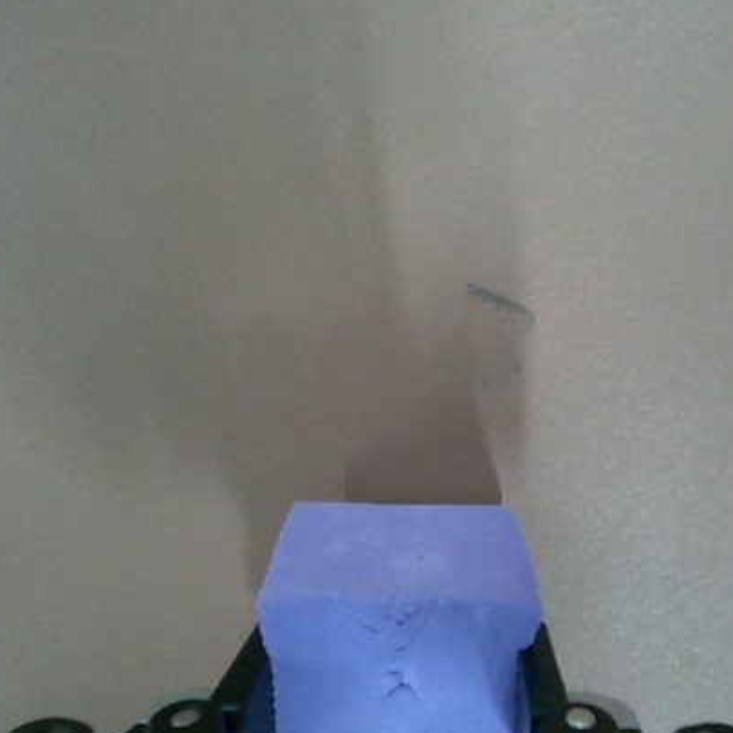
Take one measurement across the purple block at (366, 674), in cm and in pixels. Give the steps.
Actual size ≈ 4.9 cm
Endpoints: (275, 674), (519, 674)
Apparent size = 519 − 275 = 244 px
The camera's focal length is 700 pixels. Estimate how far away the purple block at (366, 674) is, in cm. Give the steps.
Distance from the camera = focal length × actual size ÷ apparent size = 700 × 4.9 ÷ 244 = 14.1 cm
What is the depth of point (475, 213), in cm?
18.2
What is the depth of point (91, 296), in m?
0.191
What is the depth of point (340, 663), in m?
0.137
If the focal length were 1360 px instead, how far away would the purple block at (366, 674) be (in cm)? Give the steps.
Distance from the camera = focal length × actual size ÷ apparent size = 1360 × 4.9 ÷ 244 = 27.3 cm
